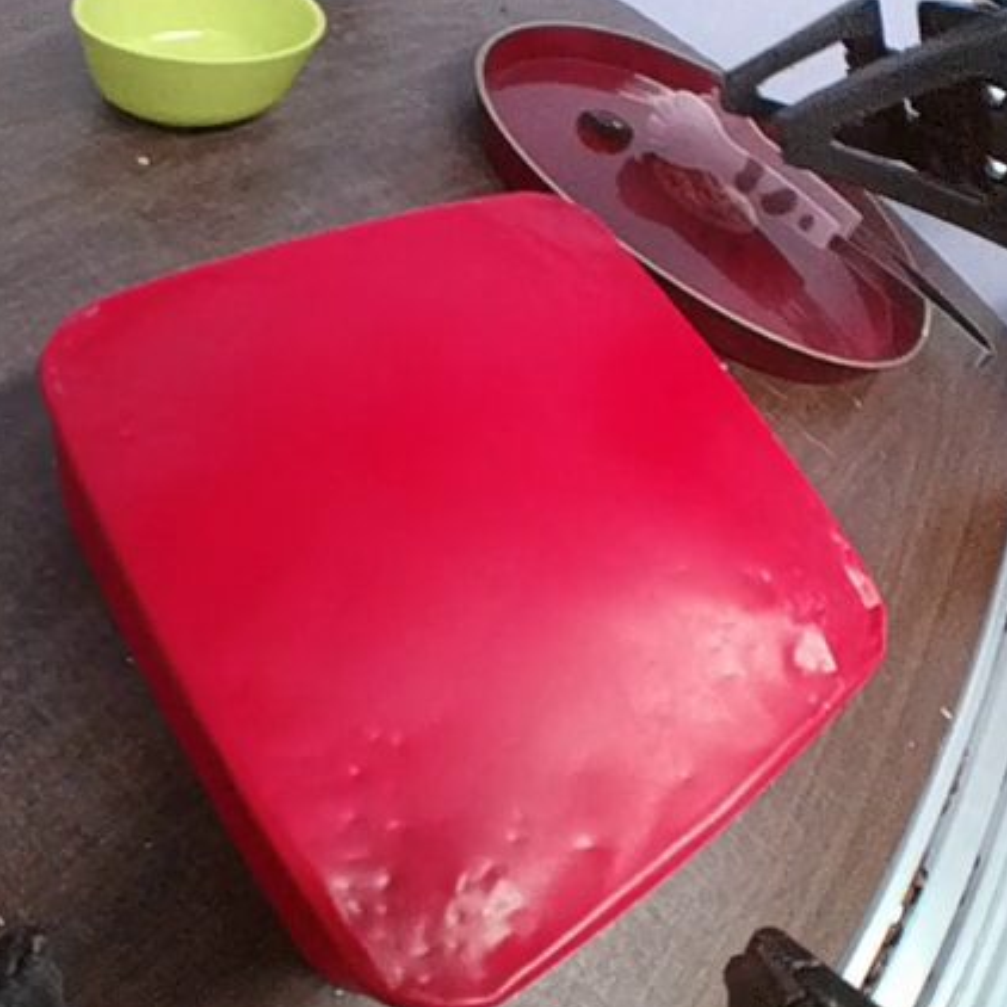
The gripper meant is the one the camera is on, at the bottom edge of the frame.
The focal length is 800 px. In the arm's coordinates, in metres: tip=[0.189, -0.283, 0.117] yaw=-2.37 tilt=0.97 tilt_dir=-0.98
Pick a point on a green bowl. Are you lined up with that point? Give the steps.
Green bowl: pixel (173, 70)
Spot straight below the gripper: (285, 983)
Gap right in the image ≈ -0.080 m
Gap up in the image ≈ 0.304 m
Image right, in the arm's axes = (cos(yaw), sin(yaw)) = (cos(-2.37), sin(-2.37)) = (-0.717, -0.697)
Image up, in the arm's axes = (-sin(yaw), cos(yaw)) = (0.697, -0.717)
Move = gap right × image right + gap up × image up = -0.080 × (-0.717, -0.697) + 0.304 × (0.697, -0.717) = (0.269, -0.162) m
Target = tip + move = (0.189, -0.283) + (0.269, -0.162) = (0.458, -0.445) m
Length of the move = √(0.269² + (-0.162)²) = 0.314 m
Lined up (within 0.02 m)? 0.314 ≥ 0.02, so no
